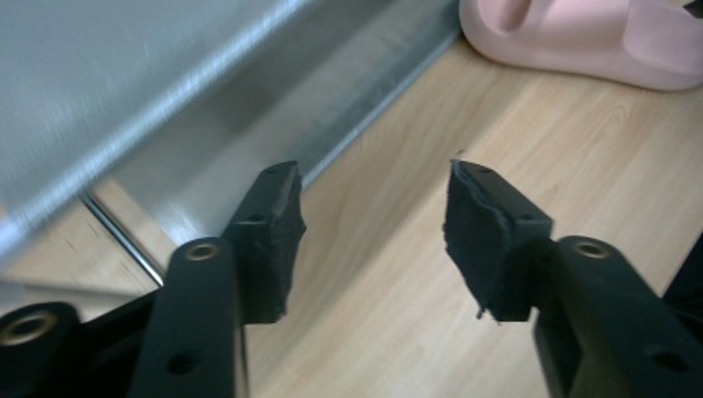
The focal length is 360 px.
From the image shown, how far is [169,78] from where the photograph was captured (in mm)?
131

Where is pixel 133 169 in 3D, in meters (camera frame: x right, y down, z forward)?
(-0.193, -0.026, 0.316)

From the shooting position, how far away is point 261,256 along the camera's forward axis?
8.1 cm

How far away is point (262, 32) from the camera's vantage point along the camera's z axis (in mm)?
140

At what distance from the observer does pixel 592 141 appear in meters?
0.345

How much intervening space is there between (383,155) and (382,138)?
17 mm

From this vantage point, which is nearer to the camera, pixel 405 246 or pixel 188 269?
pixel 188 269

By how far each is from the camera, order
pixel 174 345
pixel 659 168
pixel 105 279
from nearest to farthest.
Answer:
pixel 174 345
pixel 105 279
pixel 659 168

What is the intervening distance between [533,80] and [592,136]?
0.080 metres

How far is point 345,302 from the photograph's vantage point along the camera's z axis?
0.960 feet

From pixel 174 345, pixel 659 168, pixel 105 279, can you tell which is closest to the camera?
pixel 174 345

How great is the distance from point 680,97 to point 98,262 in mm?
570

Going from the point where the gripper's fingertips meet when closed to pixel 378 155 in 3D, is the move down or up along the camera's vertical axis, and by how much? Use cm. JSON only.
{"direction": "up", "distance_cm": 3.6}

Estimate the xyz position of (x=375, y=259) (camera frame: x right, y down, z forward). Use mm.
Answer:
(20, 51, 304)

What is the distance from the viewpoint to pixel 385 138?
337 mm

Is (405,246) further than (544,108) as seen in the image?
No

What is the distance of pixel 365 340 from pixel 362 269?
5.6 centimetres

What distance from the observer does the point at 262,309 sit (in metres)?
0.085

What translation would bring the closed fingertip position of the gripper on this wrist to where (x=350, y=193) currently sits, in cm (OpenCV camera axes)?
(-0.6, -0.1, 21.2)

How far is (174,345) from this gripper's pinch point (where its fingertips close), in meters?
0.068

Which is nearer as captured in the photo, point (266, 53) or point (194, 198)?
point (194, 198)

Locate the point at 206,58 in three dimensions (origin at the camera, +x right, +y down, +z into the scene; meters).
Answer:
(-0.054, -0.052, 0.134)

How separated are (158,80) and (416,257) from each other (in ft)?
0.770

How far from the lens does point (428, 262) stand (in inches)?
11.99

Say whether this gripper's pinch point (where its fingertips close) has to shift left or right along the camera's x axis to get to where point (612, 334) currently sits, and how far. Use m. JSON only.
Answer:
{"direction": "right", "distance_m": 0.035}

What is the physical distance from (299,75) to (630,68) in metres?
0.321

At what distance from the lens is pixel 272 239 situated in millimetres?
80
